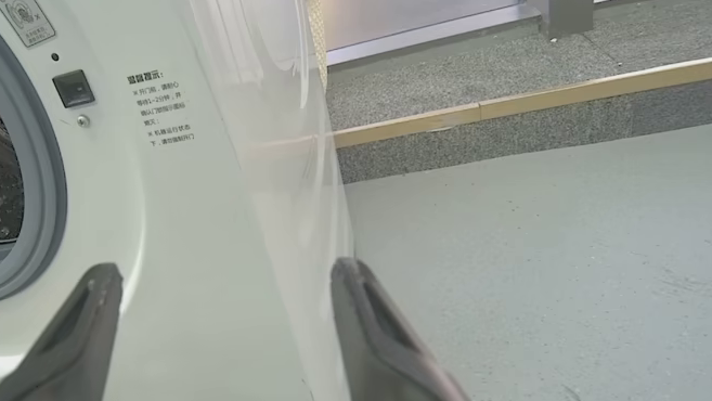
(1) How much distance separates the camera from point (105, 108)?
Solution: 0.319m
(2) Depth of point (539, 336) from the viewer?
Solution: 0.729m
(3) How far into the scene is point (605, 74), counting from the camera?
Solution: 1.040m
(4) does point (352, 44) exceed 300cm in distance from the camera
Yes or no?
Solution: No
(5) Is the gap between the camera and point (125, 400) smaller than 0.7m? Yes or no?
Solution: Yes
